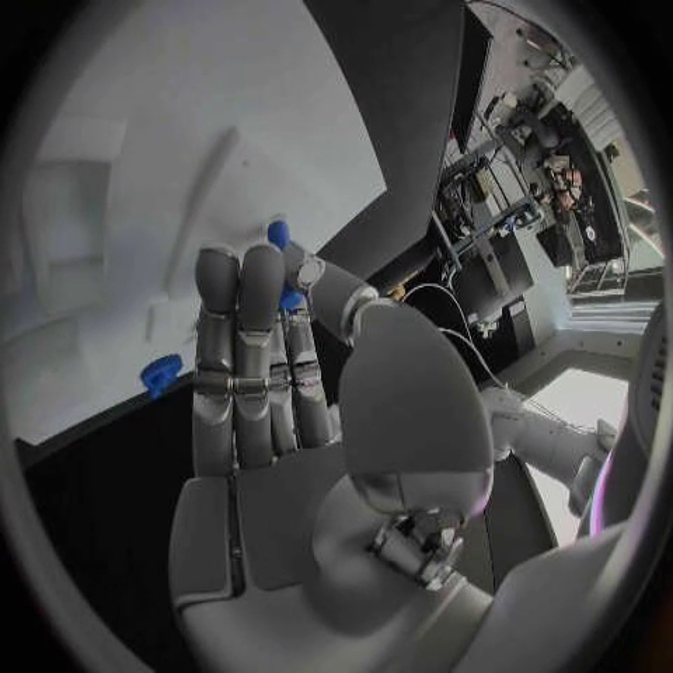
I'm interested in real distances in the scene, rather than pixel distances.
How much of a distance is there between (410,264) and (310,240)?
122.5cm

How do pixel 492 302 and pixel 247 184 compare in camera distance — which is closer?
pixel 247 184

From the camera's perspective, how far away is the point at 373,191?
0.163 metres

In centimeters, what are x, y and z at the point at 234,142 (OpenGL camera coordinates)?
(-4.3, 7.0, -6.0)

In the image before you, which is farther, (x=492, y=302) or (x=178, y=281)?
(x=492, y=302)

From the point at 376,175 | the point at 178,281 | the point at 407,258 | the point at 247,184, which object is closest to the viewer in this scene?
the point at 247,184

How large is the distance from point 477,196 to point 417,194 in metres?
1.168

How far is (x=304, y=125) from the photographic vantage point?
0.237ft

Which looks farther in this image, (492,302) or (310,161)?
(492,302)

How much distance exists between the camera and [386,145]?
4.62 inches

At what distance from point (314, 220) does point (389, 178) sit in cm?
8.8

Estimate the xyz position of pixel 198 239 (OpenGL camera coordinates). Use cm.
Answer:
(-8.0, 4.6, -9.0)

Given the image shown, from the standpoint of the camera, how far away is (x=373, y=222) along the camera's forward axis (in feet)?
0.788

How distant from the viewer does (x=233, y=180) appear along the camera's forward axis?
7.6 cm

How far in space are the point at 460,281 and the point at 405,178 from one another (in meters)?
1.067

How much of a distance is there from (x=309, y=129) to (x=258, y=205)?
4.8 centimetres

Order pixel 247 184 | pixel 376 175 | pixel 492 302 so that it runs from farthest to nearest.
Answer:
pixel 492 302 > pixel 376 175 > pixel 247 184

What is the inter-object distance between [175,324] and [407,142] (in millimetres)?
252

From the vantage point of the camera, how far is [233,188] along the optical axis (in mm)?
80

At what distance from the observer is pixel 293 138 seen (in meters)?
0.076

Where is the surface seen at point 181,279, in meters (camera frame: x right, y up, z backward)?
(-0.107, 0.032, -0.106)

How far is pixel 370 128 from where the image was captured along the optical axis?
0.097 metres

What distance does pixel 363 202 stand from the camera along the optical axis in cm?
17.4
